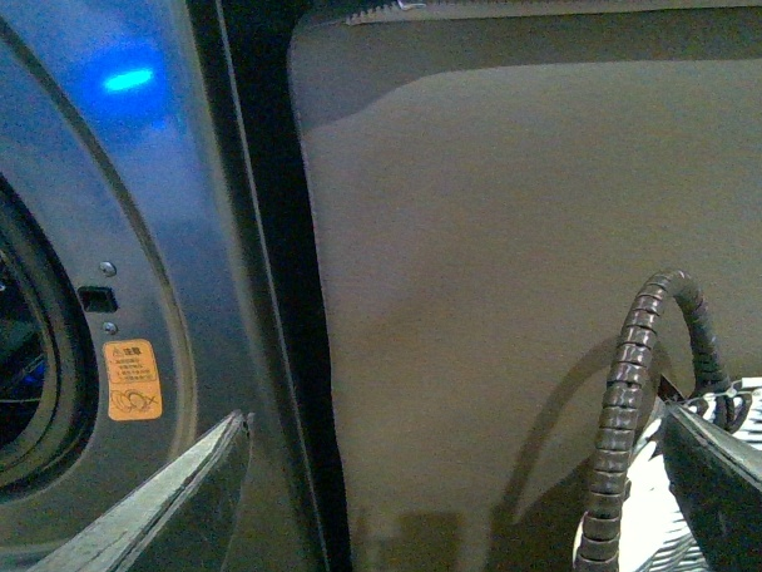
With respect to the TCP, which is closer, the white slatted basket located at (702, 528) or the ribbed grey hose located at (621, 428)? Answer: the white slatted basket
